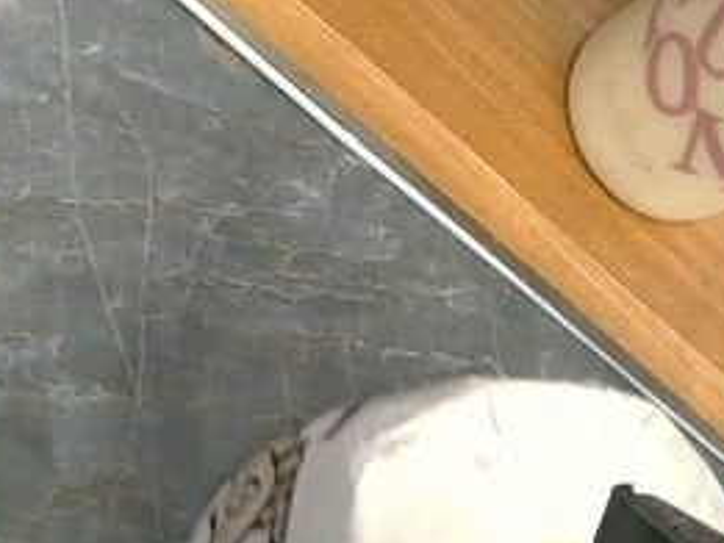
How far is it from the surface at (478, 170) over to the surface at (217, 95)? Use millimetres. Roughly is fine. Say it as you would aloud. ninety millimetres
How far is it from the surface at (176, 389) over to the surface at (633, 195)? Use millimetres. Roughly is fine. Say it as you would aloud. one hundred seventy-two millimetres
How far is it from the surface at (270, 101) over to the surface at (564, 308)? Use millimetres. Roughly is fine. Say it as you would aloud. one hundred twenty-one millimetres
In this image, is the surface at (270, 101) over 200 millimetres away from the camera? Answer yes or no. yes
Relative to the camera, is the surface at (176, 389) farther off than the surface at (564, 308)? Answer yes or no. no
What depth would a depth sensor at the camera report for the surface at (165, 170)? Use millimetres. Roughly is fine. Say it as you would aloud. three hundred sixty-three millimetres
